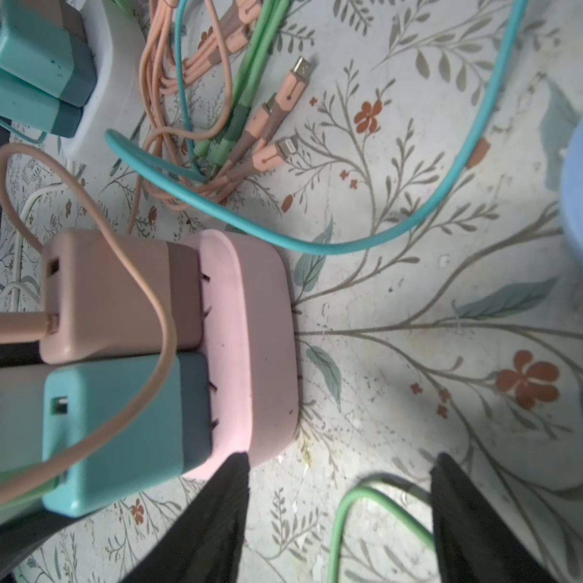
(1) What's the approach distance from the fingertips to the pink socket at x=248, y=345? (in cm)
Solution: 3.8 centimeters ahead.
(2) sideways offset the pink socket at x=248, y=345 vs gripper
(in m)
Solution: Looks like 0.033 meters left.
